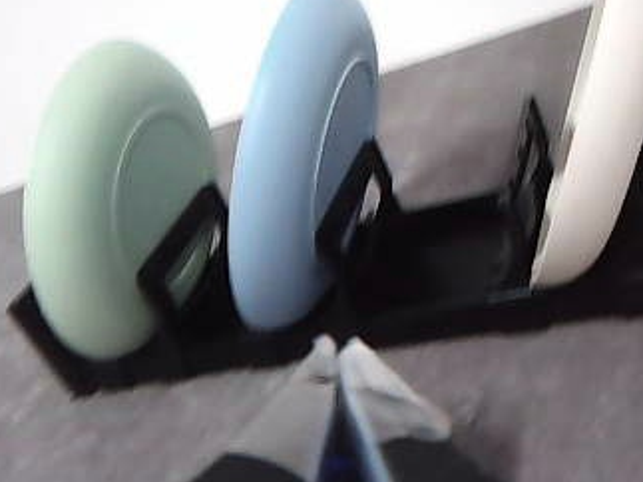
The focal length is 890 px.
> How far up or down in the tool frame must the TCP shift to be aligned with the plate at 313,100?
Shift 0.037 m down.
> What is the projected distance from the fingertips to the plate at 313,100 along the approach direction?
About 0.289 m.
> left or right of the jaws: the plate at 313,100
Hmm, left.
